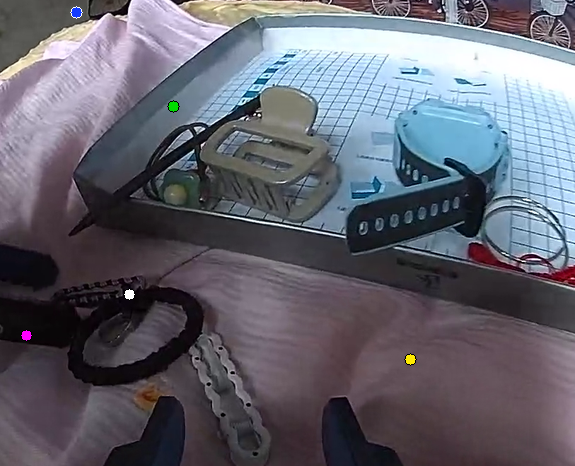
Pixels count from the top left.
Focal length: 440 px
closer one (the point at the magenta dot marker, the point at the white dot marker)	point at the magenta dot marker
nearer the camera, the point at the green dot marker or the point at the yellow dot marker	point at the yellow dot marker
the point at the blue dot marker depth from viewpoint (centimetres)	190
